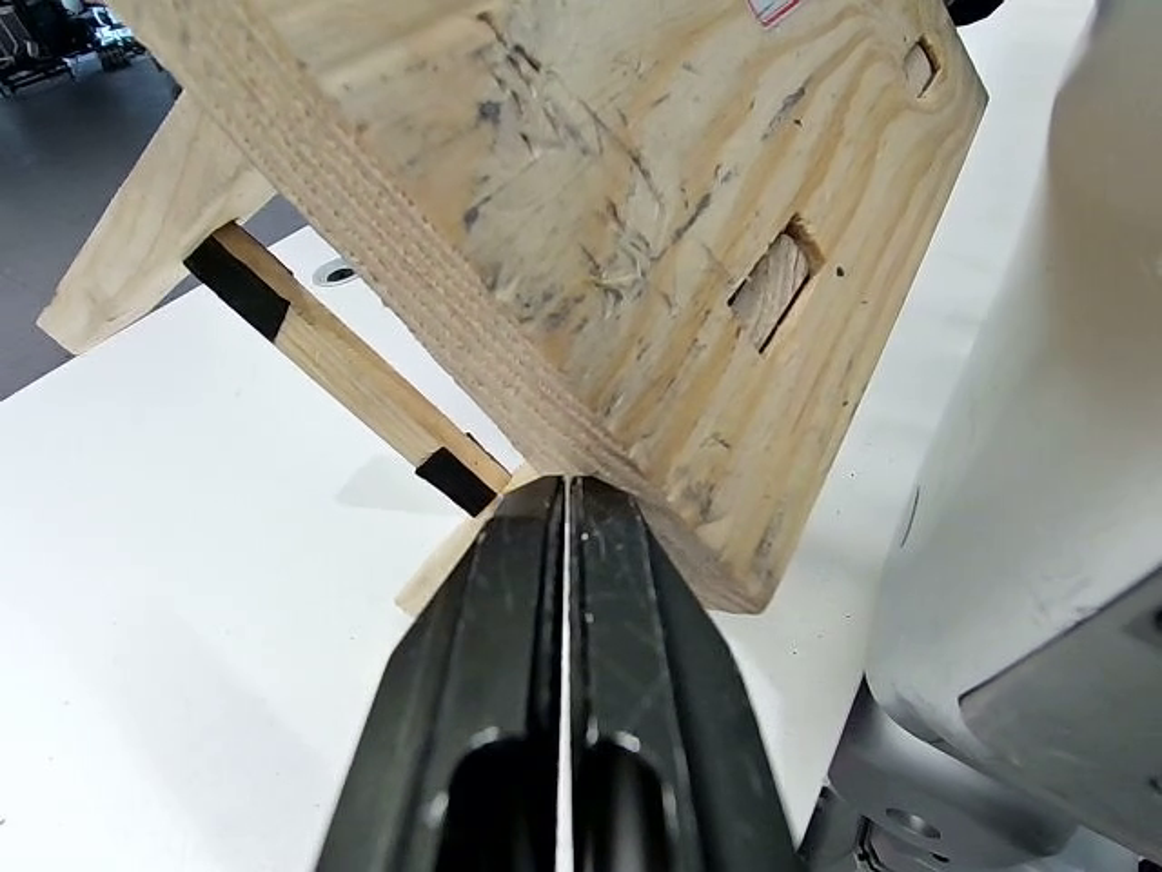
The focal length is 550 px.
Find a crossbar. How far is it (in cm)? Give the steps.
Position in the image: (347, 355)
Opposite edges: (329, 391), (370, 345)
Span in the image = √((370 − 329)² + (391 − 345)²) = 62 px
Actual span ≈ 1.9 cm
Distance = focal length × actual span / span in the image = 550 × 1.9 / 62 = 16.9 cm
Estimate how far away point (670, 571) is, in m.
0.070
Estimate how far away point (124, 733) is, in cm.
26.5
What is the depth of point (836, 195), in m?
0.128
